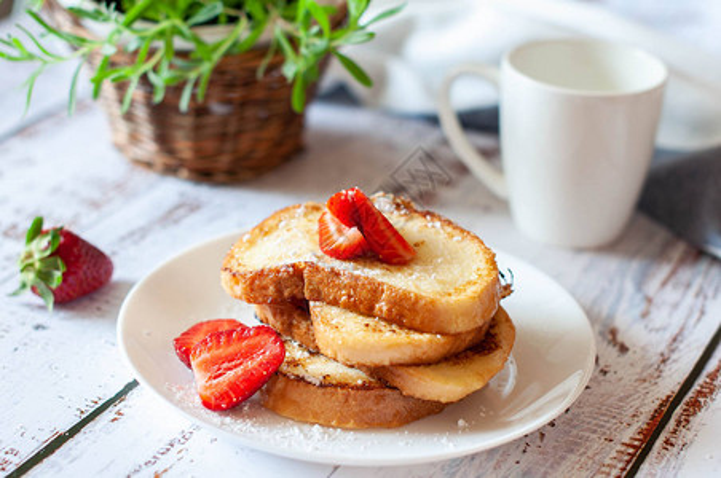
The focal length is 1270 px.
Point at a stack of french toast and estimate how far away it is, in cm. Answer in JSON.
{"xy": [372, 314], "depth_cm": 52.3}
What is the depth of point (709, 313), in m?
0.621
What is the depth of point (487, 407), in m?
0.519
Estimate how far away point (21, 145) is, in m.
0.760
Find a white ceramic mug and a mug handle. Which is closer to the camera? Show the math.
White ceramic mug: at (568, 136), depth ≈ 64.0 cm
Mug handle: at (461, 137), depth ≈ 71.7 cm
Compare the depths: 64.0 < 71.7
Closer to the camera: white ceramic mug
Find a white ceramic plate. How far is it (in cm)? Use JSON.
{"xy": [421, 440], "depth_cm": 50.0}
